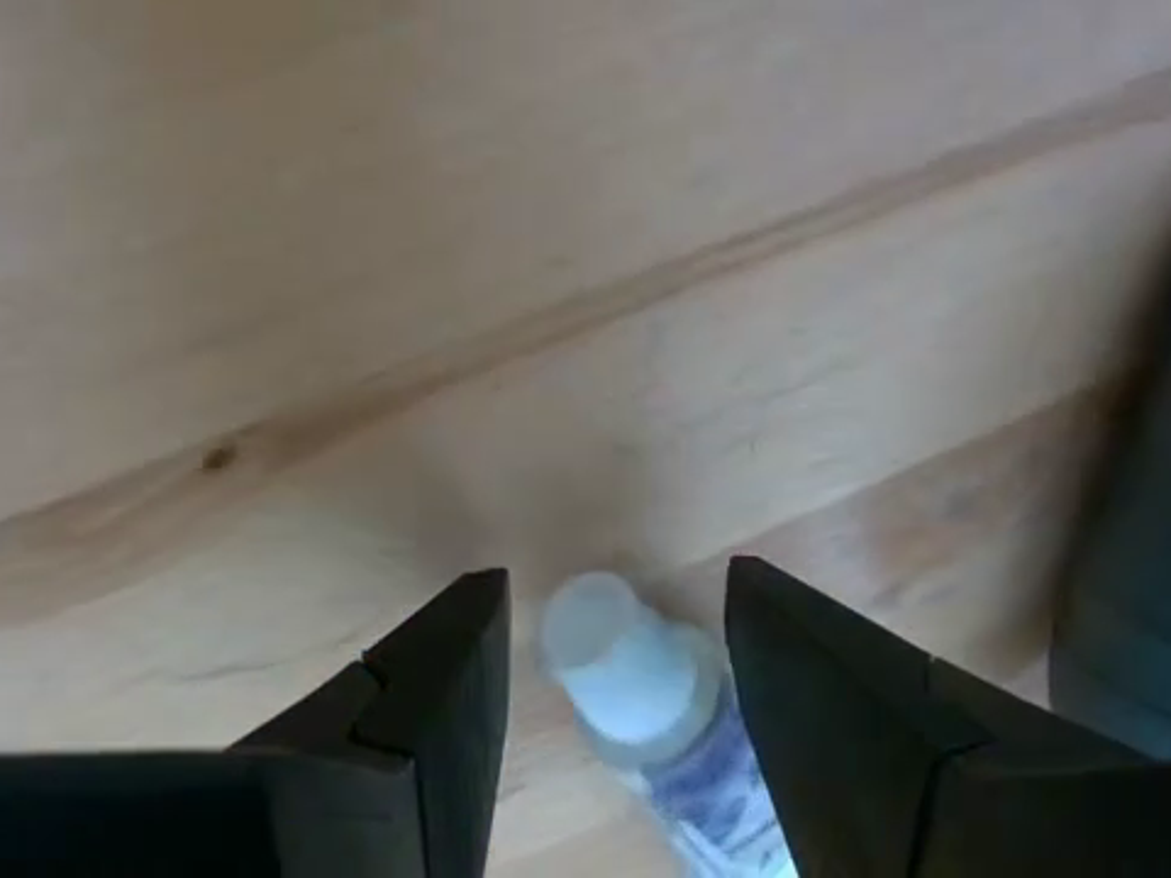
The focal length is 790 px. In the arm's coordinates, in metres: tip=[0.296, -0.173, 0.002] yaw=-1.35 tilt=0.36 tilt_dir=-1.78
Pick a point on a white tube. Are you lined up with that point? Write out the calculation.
White tube: at (635, 696)
Going straight down, the gripper lands at: (587, 545)
Error right in the picture ≈ 0.002 m
Error up in the picture ≈ -0.016 m
Picture right, in the arm's axes = (cos(yaw), sin(yaw)) = (cos(-1.35), sin(-1.35)) = (0.219, -0.976)
Picture up, in the arm's axes = (-sin(yaw), cos(yaw)) = (0.976, 0.219)
Move = error right · picture right + error up · picture up = 0.002 · (0.219, -0.976) + (-0.016) · (0.976, 0.219) = (-0.015, -0.005) m
Target = tip + move = (0.296, -0.173) + (-0.015, -0.005) = (0.281, -0.178) m
Length of the move = √((-0.015)² + (-0.005)²) = 0.016 m
Lined up (within 0.02 m)? 0.016 < 0.02, so yes
